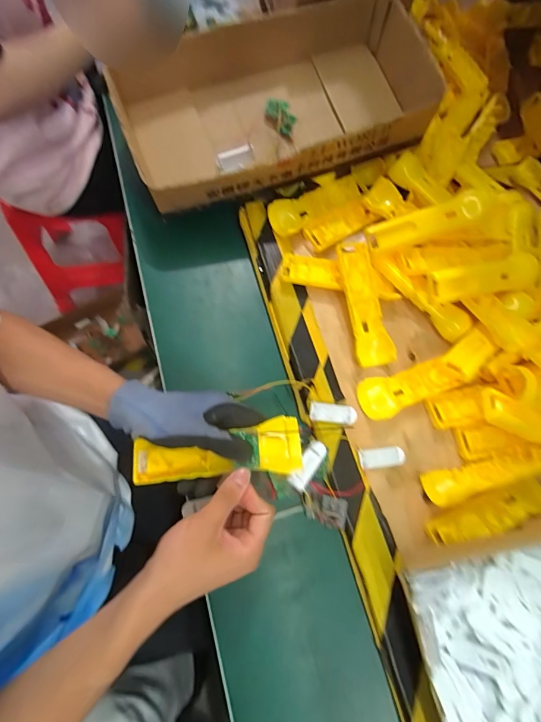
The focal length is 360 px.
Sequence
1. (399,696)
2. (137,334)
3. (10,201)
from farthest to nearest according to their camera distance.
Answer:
(137,334)
(10,201)
(399,696)

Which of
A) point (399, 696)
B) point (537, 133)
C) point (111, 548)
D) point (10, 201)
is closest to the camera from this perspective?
point (399, 696)

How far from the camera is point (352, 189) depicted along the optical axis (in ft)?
1.764

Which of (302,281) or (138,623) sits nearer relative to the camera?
(138,623)

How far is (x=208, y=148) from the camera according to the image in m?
0.554

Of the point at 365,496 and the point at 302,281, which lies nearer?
the point at 365,496

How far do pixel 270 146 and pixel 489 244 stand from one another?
1.136 ft

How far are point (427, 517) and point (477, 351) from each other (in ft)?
0.687

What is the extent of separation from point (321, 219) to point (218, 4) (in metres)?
0.547

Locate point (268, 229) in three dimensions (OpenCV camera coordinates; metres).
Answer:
(-0.003, -0.191, 0.520)

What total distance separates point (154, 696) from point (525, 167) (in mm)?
1100

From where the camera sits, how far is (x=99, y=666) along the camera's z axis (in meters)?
0.265

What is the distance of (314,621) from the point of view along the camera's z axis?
1.226ft

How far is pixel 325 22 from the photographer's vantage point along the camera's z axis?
0.525 metres

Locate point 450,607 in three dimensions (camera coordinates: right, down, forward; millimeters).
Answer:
(168, 230, 334)

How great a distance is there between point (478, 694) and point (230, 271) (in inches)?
20.71

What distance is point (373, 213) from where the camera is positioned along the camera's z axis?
51.9cm

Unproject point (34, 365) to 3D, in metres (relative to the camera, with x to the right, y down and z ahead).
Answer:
(-0.239, 0.005, 0.363)

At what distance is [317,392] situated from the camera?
445 millimetres

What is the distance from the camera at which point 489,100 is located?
0.630 meters

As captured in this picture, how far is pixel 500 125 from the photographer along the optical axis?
0.652 m

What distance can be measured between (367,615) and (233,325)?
369mm
